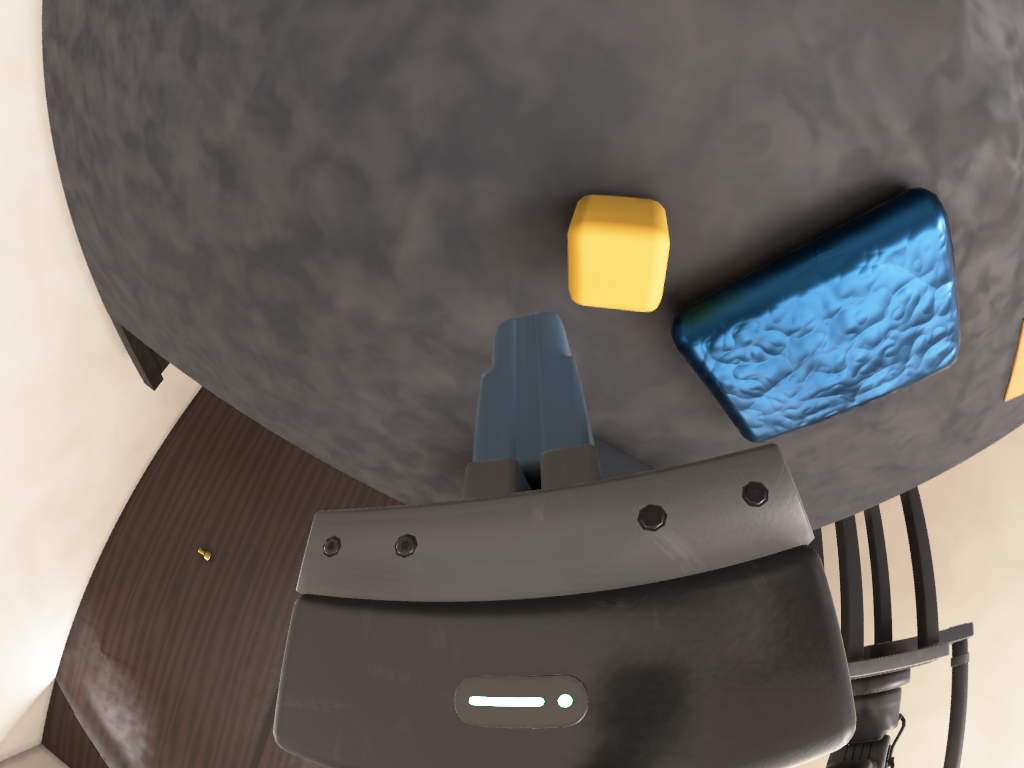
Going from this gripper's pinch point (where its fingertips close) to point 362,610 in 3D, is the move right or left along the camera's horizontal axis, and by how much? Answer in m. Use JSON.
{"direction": "left", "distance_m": 0.035}

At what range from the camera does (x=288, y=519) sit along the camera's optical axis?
1.40 metres

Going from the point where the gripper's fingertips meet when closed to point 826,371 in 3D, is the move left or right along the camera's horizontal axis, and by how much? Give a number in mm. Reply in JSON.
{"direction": "right", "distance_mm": 173}

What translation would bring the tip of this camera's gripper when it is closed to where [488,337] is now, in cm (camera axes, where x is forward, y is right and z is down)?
(15.0, -2.6, -2.5)

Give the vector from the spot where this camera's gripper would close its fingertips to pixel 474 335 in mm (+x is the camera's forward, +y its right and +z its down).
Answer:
(152, -36, -27)

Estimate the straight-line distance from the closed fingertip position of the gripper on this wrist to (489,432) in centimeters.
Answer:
4.8

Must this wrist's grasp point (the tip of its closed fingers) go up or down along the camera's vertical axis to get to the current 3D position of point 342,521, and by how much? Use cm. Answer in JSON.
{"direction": "down", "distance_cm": 3.6}

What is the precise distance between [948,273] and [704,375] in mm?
161

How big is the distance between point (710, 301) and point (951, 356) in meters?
0.17

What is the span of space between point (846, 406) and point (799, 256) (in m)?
0.11

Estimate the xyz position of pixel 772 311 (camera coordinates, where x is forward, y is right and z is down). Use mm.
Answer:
(169, 131, -36)

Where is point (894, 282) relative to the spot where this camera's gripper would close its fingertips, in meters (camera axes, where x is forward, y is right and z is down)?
(-0.002, 0.180, -0.042)

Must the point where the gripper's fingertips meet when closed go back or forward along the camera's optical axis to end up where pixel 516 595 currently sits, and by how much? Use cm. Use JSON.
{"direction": "back", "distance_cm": 7.5}

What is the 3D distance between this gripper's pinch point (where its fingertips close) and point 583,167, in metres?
0.11

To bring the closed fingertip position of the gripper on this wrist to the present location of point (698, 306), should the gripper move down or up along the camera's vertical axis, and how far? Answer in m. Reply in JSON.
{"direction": "up", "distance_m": 0.034}

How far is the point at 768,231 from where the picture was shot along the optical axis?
16.6cm

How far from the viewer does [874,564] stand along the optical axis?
0.43 meters

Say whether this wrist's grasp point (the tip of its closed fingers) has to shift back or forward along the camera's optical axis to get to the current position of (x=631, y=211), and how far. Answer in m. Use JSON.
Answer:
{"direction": "forward", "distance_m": 0.031}

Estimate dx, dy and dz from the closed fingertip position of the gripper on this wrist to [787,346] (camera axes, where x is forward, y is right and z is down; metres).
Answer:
(0.049, 0.140, -0.012)

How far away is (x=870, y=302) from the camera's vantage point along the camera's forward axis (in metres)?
0.14
